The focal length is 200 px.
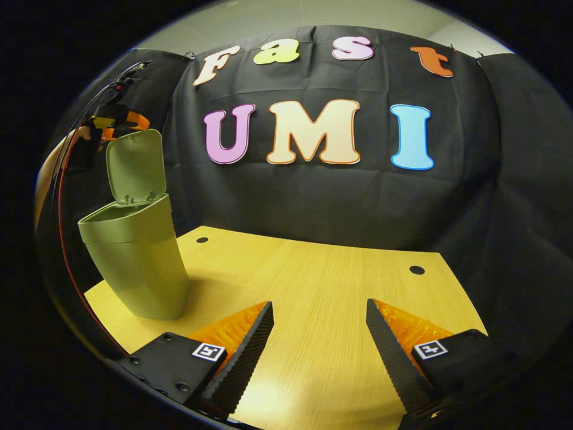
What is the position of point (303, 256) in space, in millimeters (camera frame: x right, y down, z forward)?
(47, 131, 540)

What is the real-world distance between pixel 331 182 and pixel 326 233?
201 millimetres

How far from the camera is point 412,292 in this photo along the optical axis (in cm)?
33.6

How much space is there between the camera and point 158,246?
0.301m

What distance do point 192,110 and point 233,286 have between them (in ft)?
2.999

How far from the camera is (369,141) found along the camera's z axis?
537mm

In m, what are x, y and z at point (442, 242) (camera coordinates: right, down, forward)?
(0.542, 0.095, 0.525)

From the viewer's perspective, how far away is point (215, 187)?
0.790 m

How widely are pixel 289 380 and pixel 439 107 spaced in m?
0.878

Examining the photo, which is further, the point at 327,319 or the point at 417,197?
the point at 417,197

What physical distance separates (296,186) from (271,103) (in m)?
0.380

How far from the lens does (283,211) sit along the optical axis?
2.307 ft

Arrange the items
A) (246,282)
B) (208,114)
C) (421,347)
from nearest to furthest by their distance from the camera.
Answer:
(421,347), (246,282), (208,114)

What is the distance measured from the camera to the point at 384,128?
0.510 meters

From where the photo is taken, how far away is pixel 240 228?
79.5 centimetres

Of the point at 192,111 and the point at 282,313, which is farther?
the point at 192,111

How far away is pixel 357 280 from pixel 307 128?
1.769ft

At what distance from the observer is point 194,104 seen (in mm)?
749

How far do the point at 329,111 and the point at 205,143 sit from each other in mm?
532

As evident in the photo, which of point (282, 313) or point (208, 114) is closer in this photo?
point (282, 313)

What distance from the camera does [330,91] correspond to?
0.547 metres

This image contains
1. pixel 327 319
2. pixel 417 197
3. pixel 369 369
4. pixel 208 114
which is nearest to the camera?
pixel 369 369

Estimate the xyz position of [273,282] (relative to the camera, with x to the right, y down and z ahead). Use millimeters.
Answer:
(-33, 169, 419)
